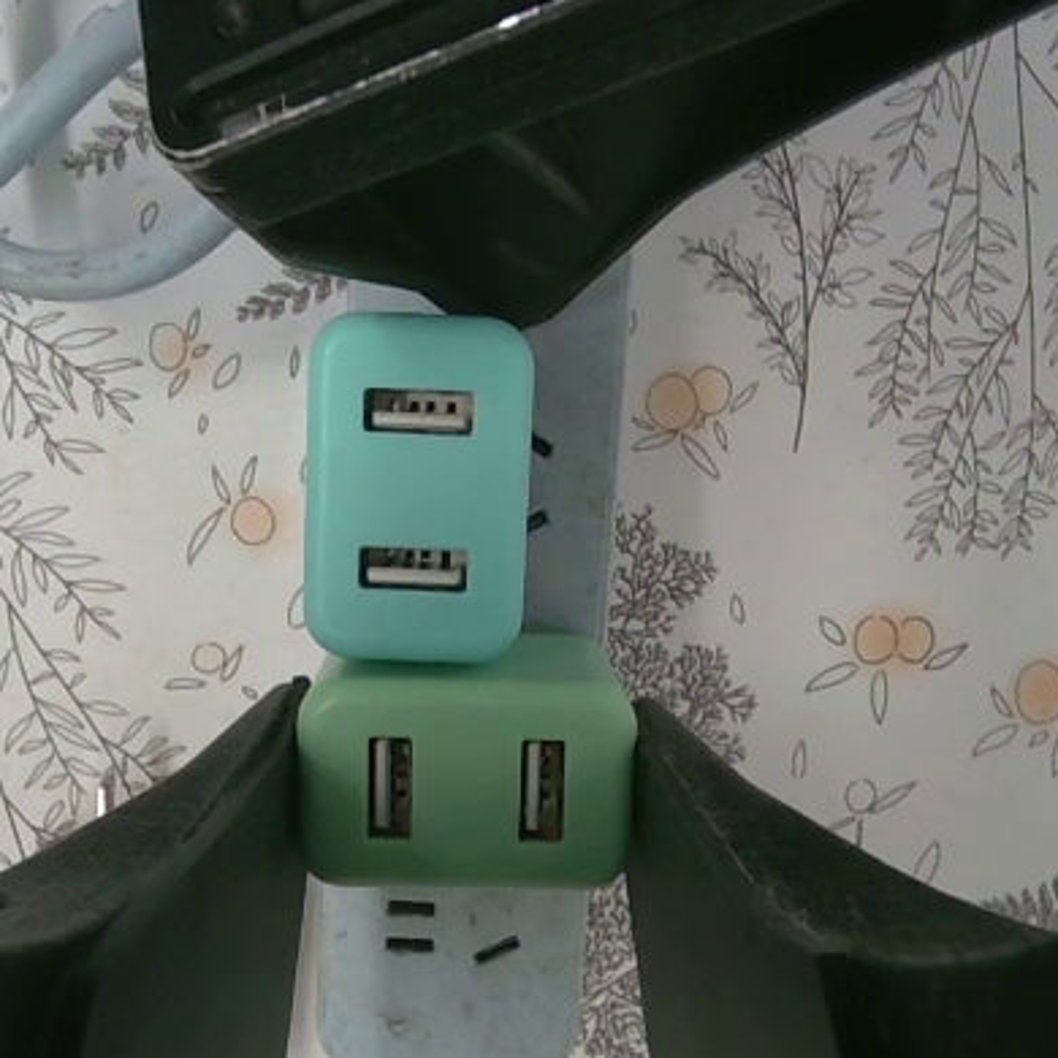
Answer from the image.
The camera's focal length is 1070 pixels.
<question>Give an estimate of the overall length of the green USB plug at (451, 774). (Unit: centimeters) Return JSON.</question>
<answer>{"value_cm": 3.8}</answer>
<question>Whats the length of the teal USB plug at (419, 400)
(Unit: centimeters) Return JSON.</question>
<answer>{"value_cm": 3.9}</answer>
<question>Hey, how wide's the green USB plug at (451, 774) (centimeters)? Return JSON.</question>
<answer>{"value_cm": 2.6}</answer>
